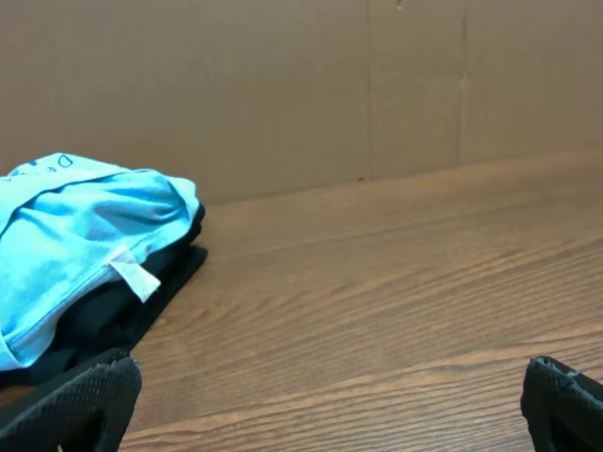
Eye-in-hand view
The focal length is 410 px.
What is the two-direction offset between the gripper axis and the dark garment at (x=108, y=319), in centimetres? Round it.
Move the gripper 18 cm to the left and 14 cm down.
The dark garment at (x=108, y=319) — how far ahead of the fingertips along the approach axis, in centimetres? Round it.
19 cm or so.
